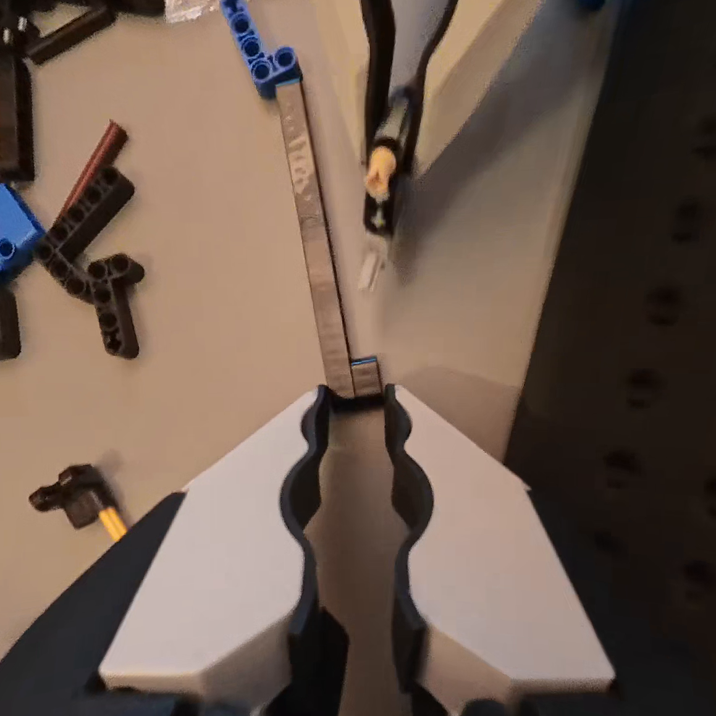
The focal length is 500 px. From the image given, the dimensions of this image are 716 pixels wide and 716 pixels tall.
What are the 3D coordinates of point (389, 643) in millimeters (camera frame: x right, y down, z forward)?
(10, 89, 139)

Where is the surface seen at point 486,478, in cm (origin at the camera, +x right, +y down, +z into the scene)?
(2.6, 2.5, 9.5)

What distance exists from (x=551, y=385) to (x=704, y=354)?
1.44 inches

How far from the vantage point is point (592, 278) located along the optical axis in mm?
138

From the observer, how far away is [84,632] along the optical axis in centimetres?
6.3

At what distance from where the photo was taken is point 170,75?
0.183 m

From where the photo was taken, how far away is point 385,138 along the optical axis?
0.398ft

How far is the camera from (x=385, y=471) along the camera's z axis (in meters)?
0.150

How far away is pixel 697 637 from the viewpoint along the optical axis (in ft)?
0.370

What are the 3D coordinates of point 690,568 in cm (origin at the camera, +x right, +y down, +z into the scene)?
(8.4, 5.4, 11.6)

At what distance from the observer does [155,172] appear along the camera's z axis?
178 mm

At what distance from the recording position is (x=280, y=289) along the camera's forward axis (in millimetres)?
165

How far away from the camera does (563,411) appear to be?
0.431 feet

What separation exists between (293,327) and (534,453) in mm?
82
